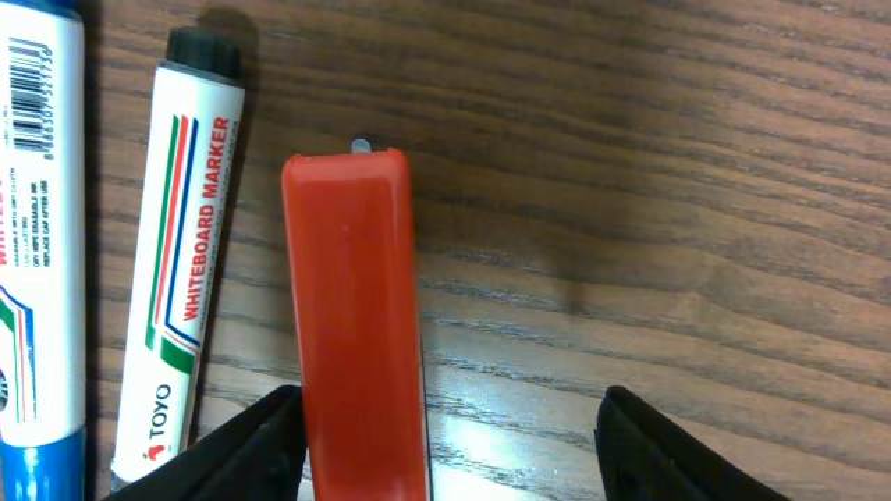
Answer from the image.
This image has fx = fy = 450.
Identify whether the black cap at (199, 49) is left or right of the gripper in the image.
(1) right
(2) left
2
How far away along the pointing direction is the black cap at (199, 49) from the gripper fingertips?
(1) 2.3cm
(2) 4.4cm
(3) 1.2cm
1
